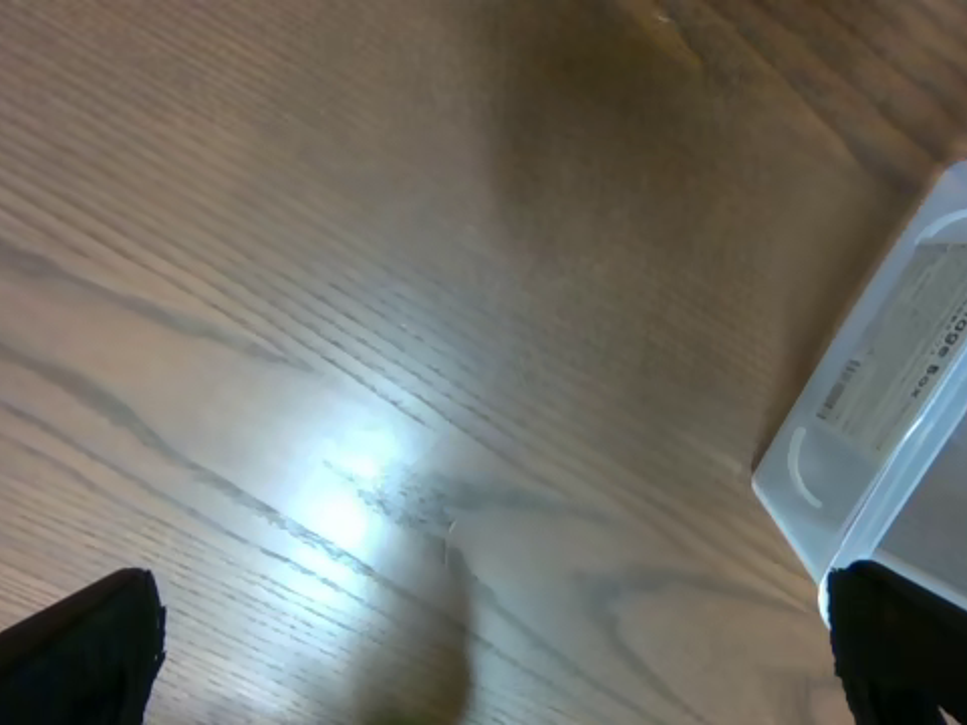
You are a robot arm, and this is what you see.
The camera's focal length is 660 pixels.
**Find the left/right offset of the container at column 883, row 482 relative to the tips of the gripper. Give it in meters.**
Probably 0.110 m to the right.

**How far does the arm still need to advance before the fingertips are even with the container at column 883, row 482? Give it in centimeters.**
9.0 cm.

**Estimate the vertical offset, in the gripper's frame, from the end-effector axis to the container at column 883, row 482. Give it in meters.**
Go 0.046 m down.

